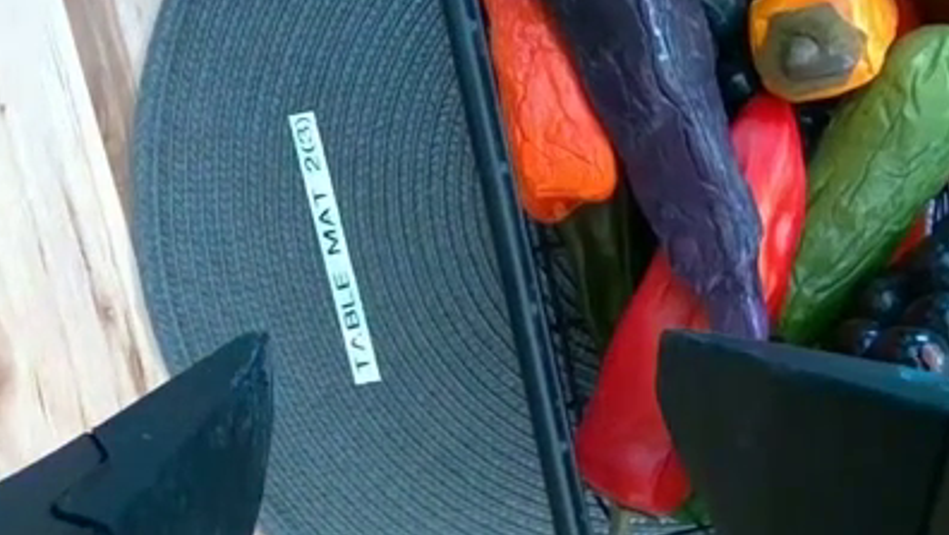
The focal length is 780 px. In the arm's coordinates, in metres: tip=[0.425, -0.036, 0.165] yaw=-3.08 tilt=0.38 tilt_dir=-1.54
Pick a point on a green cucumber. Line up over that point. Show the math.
Green cucumber: pixel (902, 128)
Where the gripper would land: (417, 291)
Offset right in the picture ≈ 0.130 m
Offset up in the picture ≈ 0.049 m
Picture right, in the arm's axes = (cos(yaw), sin(yaw)) = (cos(-3.08), sin(-3.08)) = (-0.998, -0.062)
Picture up, in the arm's axes = (-sin(yaw), cos(yaw)) = (0.062, -0.998)
Move = offset right * picture right + offset up * picture up = 0.130 * (-0.998, -0.062) + 0.049 * (0.062, -0.998) = (-0.127, -0.057) m
Target = tip + move = (0.425, -0.036) + (-0.127, -0.057) = (0.298, -0.093) m
Distance to move = sqrt((-0.127)^2 + (-0.057)^2) = 0.139 m
Lined up before moving (within 0.02 m)? 0.139 >= 0.02, so no
